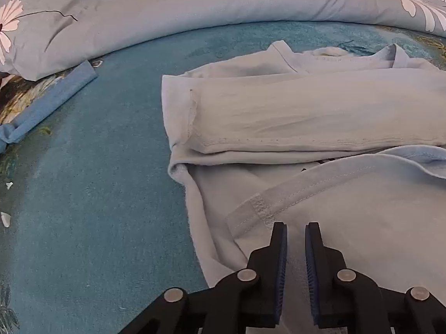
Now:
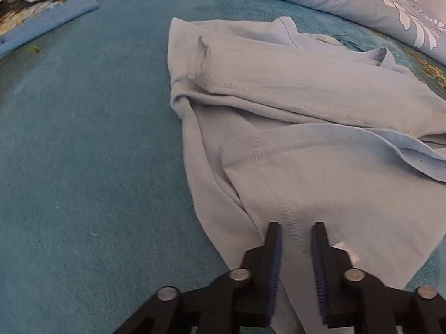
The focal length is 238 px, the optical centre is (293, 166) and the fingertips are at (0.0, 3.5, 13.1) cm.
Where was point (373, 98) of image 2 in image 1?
[391, 109]
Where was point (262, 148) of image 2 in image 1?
[267, 210]
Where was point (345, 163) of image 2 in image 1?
[365, 201]
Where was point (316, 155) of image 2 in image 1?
[330, 200]
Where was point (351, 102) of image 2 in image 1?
[365, 121]
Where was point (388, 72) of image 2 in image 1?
[402, 71]
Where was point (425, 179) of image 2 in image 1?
out of view
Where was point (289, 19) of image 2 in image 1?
[283, 43]
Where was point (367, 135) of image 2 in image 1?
[381, 159]
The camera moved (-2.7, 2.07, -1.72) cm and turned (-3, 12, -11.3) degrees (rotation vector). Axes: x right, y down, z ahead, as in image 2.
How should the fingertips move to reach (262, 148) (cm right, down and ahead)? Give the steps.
Match in image 1: (267, 210)
Lens distortion: small
Without the rotation = (267, 210) rotated by (3, -12, 11.3) degrees = (208, 188)
Shift in x = 208 - 262 = -54 px
Pixels from centre = 208 - 293 = -85 px
Depth = (focal length × move right - pixels from centre × move ahead) / shift = (238 × (-2.7) - (-85) × (-1.72)) / (-54) = (-642.6 - 146.2) / (-54) = -788.8 / (-54) = 14.6 cm
Right of the camera = (x - centre x) × depth / focal length = (262 - 293) × 14.6 / 238 = -1.9 cm
Down from the camera = (y - centre y) × depth / focal length = (148 - 166) × 14.6 / 238 = -1.1 cm
From the fingertips = (right, down, depth) - fingertips = (-1.9, -1.1, 14.6) - (0.0, 3.5, 13.1) = (-1.9, -4.6, 1.5) cm
Between the fingers? no
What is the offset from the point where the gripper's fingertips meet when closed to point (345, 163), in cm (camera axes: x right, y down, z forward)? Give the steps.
Match in image 1: (365, 201)
Lens distortion: small
Without the rotation = (365, 201) rotated by (3, -12, 11.3) degrees = (307, 195)
Shift in x = 307 - 345 = -38 px
Pixels from centre = 307 - 293 = 14 px
Depth = (focal length × move right - pixels from centre × move ahead) / shift = (238 × (-2.7) - 14 × (-1.72)) / (-38) = (-642.6 - (-24.08)) / (-38) = -618.52 / (-38) = 16.3 cm
Right of the camera = (x - centre x) × depth / focal length = (345 - 293) × 16.3 / 238 = 3.6 cm
Down from the camera = (y - centre y) × depth / focal length = (163 - 166) × 16.3 / 238 = -0.2 cm
From the fingertips = (right, down, depth) - fingertips = (3.6, -0.2, 16.3) - (0.0, 3.5, 13.1) = (3.6, -3.7, 3.2) cm
Between the fingers? no
